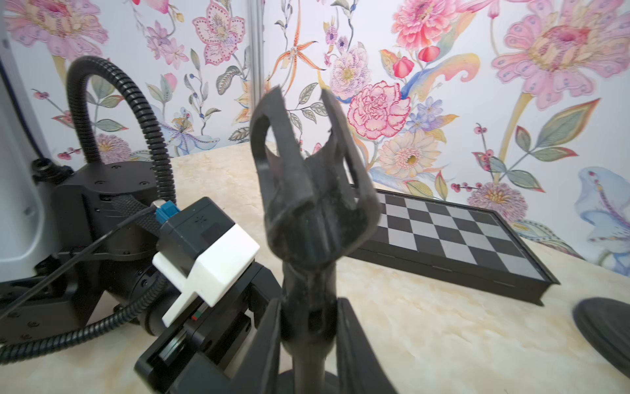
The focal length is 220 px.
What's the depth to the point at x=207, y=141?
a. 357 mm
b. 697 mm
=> b. 697 mm
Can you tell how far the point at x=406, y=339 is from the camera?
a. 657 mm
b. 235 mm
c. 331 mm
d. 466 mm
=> b. 235 mm
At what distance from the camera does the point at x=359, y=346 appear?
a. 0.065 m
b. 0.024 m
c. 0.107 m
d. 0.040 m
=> a. 0.065 m
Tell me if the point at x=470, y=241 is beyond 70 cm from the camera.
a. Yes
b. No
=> b. No
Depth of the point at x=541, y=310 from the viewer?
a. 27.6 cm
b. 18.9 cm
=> a. 27.6 cm
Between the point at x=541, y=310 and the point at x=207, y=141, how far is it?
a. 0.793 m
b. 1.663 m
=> a. 0.793 m
